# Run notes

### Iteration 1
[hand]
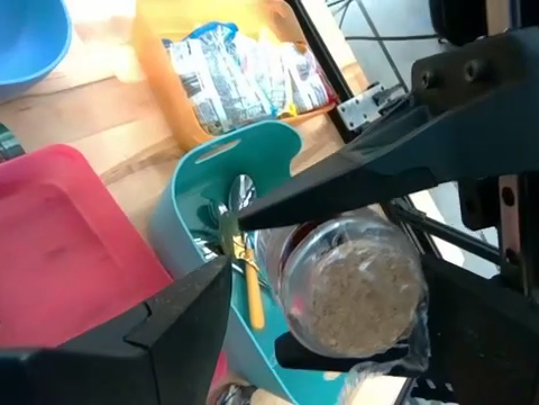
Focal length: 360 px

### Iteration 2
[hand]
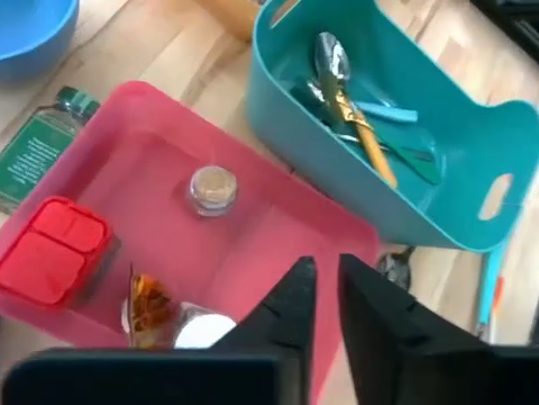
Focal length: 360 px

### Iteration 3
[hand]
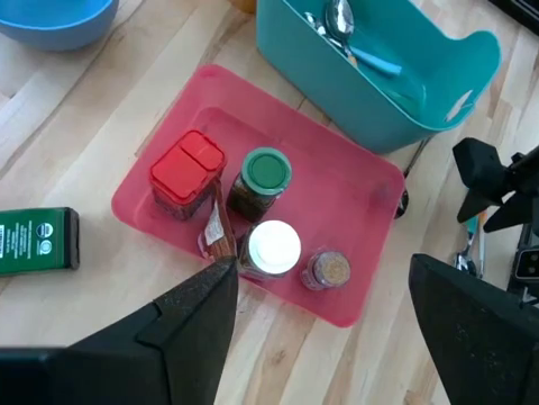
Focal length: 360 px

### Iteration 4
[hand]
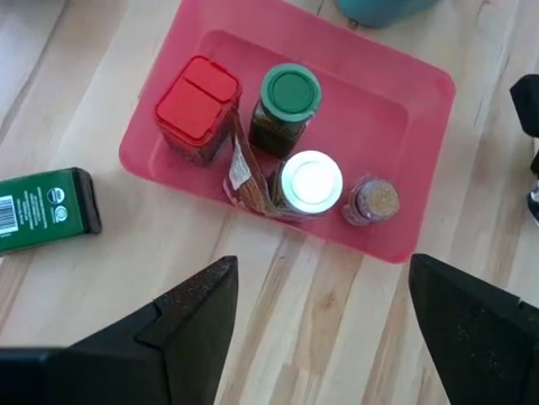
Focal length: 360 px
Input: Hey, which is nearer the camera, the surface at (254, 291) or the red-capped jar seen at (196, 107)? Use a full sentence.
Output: Of the surface at (254, 291) and the red-capped jar seen at (196, 107), nearest the camera position is the red-capped jar seen at (196, 107).
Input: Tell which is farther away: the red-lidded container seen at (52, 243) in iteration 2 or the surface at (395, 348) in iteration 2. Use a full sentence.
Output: Comparing how far the red-lidded container seen at (52, 243) in iteration 2 and the surface at (395, 348) in iteration 2 are from the camera, the farther is the red-lidded container seen at (52, 243) in iteration 2.
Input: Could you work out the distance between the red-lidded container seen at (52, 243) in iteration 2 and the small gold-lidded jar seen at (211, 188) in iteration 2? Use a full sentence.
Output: Between the red-lidded container seen at (52, 243) in iteration 2 and the small gold-lidded jar seen at (211, 188) in iteration 2, the distance is 11.4 cm.
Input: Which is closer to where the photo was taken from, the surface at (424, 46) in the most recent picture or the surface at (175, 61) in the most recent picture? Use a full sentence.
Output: Looking at the surface at (424, 46) in the most recent picture and the surface at (175, 61) in the most recent picture, the camera sits closer to the surface at (175, 61) in the most recent picture.
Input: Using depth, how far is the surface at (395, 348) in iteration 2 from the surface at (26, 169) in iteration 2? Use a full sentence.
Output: The actual distance between the surface at (395, 348) in iteration 2 and the surface at (26, 169) in iteration 2 is close to 29.6 cm.
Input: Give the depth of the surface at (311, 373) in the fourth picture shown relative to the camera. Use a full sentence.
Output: Seen from the camera, the surface at (311, 373) in the fourth picture shown lies at a depth of 34.5 cm.
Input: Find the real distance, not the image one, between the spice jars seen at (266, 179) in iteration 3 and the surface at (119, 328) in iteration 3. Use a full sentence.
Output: The straight-line distance between the spice jars seen at (266, 179) in iteration 3 and the surface at (119, 328) in iteration 3 is 25.4 cm.
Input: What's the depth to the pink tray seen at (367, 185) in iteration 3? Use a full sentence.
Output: The pink tray seen at (367, 185) in iteration 3 appears at a camera distance of 44.2 cm.
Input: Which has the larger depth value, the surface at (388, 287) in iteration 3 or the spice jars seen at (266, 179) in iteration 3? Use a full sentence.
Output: Checking the surface at (388, 287) in iteration 3 against the spice jars seen at (266, 179) in iteration 3, the farther from the camera turns out to be the surface at (388, 287) in iteration 3.
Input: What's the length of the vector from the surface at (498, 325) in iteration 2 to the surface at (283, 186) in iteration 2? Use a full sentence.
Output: The surface at (498, 325) in iteration 2 and the surface at (283, 186) in iteration 2 sit about 32.0 cm from each other.
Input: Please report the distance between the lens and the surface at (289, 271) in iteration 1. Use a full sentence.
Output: In camera coordinates, the surface at (289, 271) in iteration 1 has a depth of 9.0 cm.
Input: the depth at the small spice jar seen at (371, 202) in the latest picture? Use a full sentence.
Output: Along the camera's viewing axis, the small spice jar seen at (371, 202) in the latest picture is 31.1 cm out.
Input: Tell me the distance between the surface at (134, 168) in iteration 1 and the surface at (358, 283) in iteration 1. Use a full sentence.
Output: Going straight from the surface at (134, 168) in iteration 1 to the surface at (358, 283) in iteration 1 covers 37.8 cm.
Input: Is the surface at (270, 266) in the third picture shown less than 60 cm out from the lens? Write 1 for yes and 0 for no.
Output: 1
